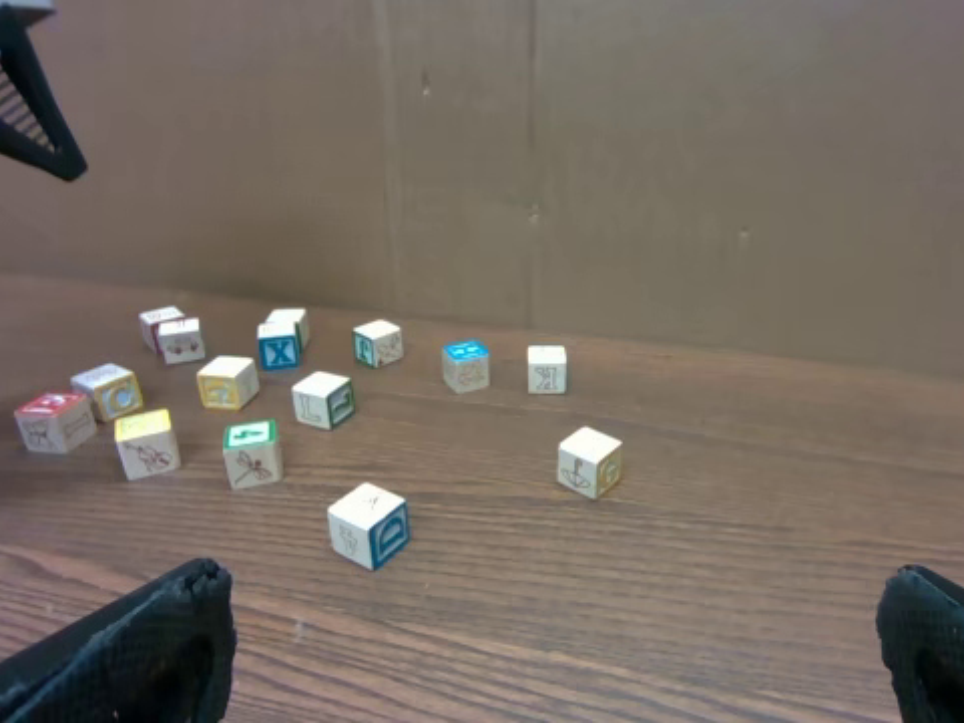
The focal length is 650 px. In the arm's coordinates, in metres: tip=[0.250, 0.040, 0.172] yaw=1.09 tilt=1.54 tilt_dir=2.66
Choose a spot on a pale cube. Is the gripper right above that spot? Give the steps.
Pale cube: pixel (145, 434)
Going straight down, the gripper lands: below the picture
Offset right in the picture ≈ -0.265 m
Offset up in the picture ≈ 0.272 m
Picture right, in the arm's axes = (cos(yaw), sin(yaw)) = (cos(1.09), sin(1.09)) = (0.462, 0.887)
Picture up, in the arm's axes = (-sin(yaw), cos(yaw)) = (-0.887, 0.462)
Move = offset right × picture right + offset up × picture up = -0.265 × (0.462, 0.887) + 0.272 × (-0.887, 0.462) = (-0.364, -0.109) m
New position = tip + move = (0.250, 0.040) + (-0.364, -0.109) = (-0.114, -0.069) m
Length of the move = √((-0.364)² + (-0.109)²) = 0.380 m
Lined up (within 0.02 m)? 0.380 ≥ 0.02, so no
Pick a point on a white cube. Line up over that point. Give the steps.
White cube: pixel (587, 450)
Going straight down, the gripper lands: below the picture
Offset right in the picture ≈ 0.013 m
Offset up in the picture ≈ 0.269 m
Picture right, in the arm's axes = (cos(yaw), sin(yaw)) = (cos(1.09), sin(1.09)) = (0.462, 0.887)
Picture up, in the arm's axes = (-sin(yaw), cos(yaw)) = (-0.887, 0.462)
Move = offset right × picture right + offset up × picture up = 0.013 × (0.462, 0.887) + 0.269 × (-0.887, 0.462) = (-0.233, 0.136) m
New position = tip + move = (0.250, 0.040) + (-0.233, 0.136) = (0.017, 0.176) m
Length of the move = √((-0.233)² + 0.136²) = 0.270 m
Already lined up (within 0.02 m)? 0.270 ≥ 0.02, so no
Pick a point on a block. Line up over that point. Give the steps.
Block: pixel (368, 521)
Going straight down, the gripper lands: below the picture
Offset right in the picture ≈ -0.102 m
Offset up in the picture ≈ 0.198 m
Picture right, in the arm's axes = (cos(yaw), sin(yaw)) = (cos(1.09), sin(1.09)) = (0.462, 0.887)
Picture up, in the arm's axes = (-sin(yaw), cos(yaw)) = (-0.887, 0.462)
Move = offset right × picture right + offset up × picture up = -0.102 × (0.462, 0.887) + 0.198 × (-0.887, 0.462) = (-0.223, 0.001) m
New position = tip + move = (0.250, 0.040) + (-0.223, 0.001) = (0.027, 0.041) m
Length of the move = √((-0.223)² + 0.001²) = 0.223 m
Already lined up (within 0.02 m)? 0.223 ≥ 0.02, so no
